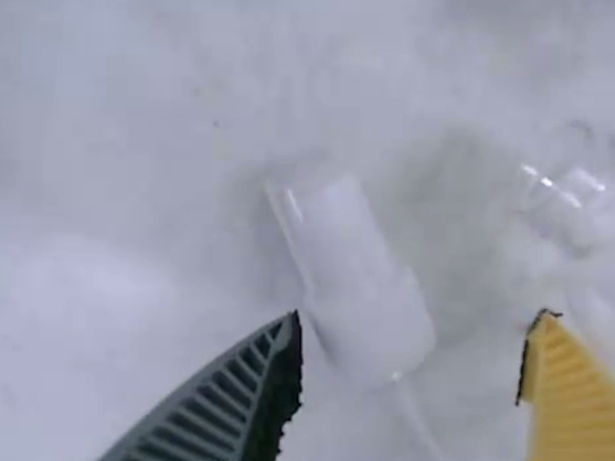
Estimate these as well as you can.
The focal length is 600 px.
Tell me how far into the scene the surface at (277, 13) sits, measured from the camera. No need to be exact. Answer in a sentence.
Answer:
Measured from the camera, the surface at (277, 13) is 0.11 metres away.
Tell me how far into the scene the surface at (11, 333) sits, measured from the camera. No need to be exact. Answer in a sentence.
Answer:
Measured from the camera, the surface at (11, 333) is 0.14 metres away.
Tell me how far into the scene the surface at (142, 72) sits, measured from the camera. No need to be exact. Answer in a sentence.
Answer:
Measured from the camera, the surface at (142, 72) is 0.11 metres away.
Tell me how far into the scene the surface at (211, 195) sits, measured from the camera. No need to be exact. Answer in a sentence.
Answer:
Measured from the camera, the surface at (211, 195) is 0.12 metres away.
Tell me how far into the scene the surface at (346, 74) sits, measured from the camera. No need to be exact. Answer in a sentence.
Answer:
Measured from the camera, the surface at (346, 74) is 0.11 metres away.
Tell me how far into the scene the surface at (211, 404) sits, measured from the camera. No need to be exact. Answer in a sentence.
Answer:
Measured from the camera, the surface at (211, 404) is 0.10 metres away.
